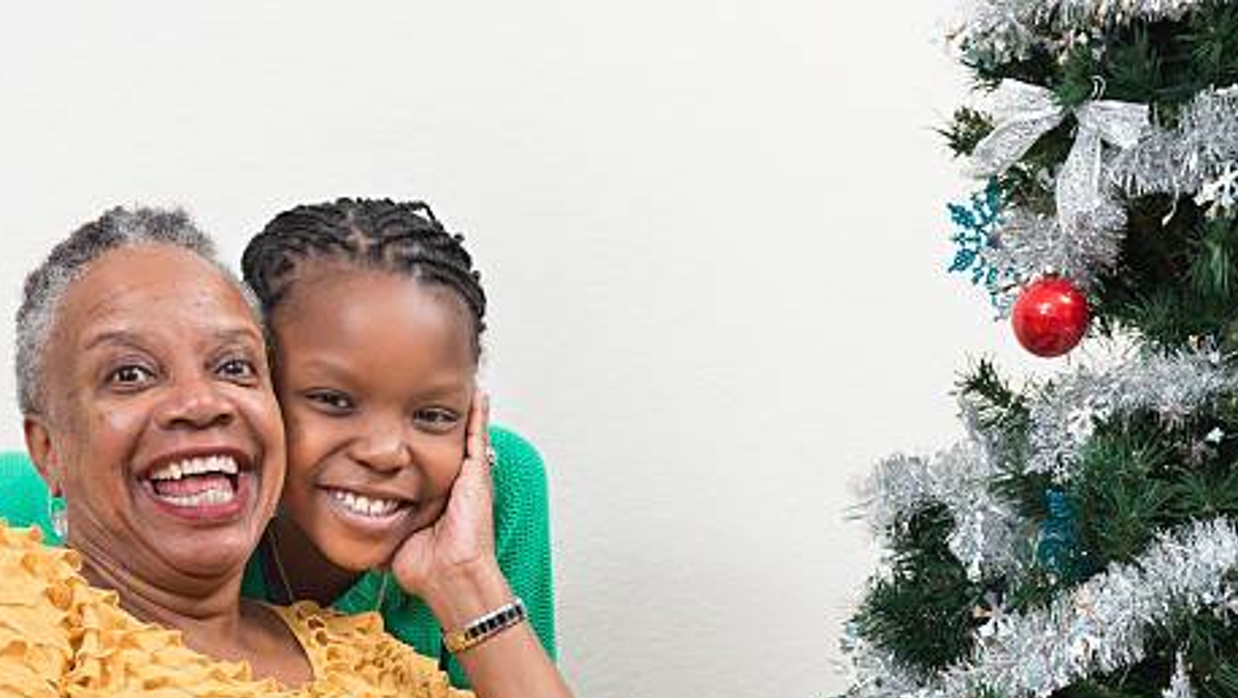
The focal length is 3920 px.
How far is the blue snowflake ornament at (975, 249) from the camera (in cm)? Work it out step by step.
Edges: (994, 178), (993, 303)
Physical span ≈ 8.6 cm
Apparent span = √((994 - 993)² + (303 - 178)²) = 125 px
Depth = focal length · physical span / apparent span = 3920 · 8.6 / 125 = 269.7 cm
